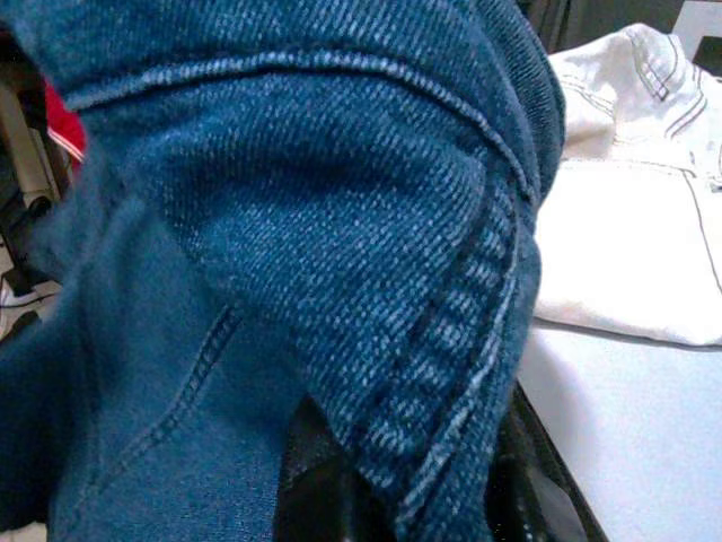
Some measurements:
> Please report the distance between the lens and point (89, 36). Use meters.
About 0.062 meters from the camera.
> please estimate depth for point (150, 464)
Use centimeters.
About 12.4 centimeters.
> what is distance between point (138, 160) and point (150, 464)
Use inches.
About 3.7 inches apart.
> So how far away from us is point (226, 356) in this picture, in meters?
Looks like 0.116 meters.
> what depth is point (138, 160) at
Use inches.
Depth: 2.5 inches.
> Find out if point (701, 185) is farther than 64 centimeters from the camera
no
